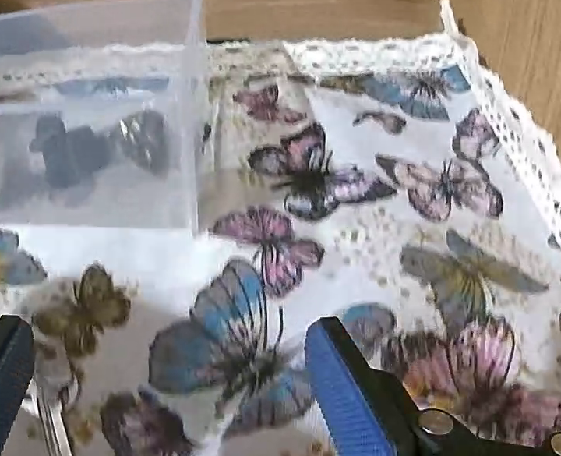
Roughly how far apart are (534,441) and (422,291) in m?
0.076

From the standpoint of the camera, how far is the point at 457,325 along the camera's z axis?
0.178m

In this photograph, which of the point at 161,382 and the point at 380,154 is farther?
the point at 380,154

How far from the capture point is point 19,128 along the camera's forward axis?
185 millimetres

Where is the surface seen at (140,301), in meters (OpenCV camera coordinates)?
(-0.059, 0.032, 0.198)

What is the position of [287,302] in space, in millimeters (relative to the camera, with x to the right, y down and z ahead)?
(3, 31, 203)

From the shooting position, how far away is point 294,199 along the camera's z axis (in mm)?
252

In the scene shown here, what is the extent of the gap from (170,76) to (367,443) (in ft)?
1.081

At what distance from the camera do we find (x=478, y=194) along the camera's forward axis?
26.3 cm

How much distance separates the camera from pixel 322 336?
112 millimetres

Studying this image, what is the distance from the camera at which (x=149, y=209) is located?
0.729 ft

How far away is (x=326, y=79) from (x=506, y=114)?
0.454 feet

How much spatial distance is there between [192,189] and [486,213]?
16.2 centimetres

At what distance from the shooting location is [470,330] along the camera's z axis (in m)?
0.178

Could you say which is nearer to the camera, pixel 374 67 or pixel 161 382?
pixel 161 382

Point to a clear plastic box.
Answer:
[24, 127]

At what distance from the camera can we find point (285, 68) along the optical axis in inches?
14.32

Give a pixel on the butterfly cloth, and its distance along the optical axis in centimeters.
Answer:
(453, 236), 23.0 centimeters
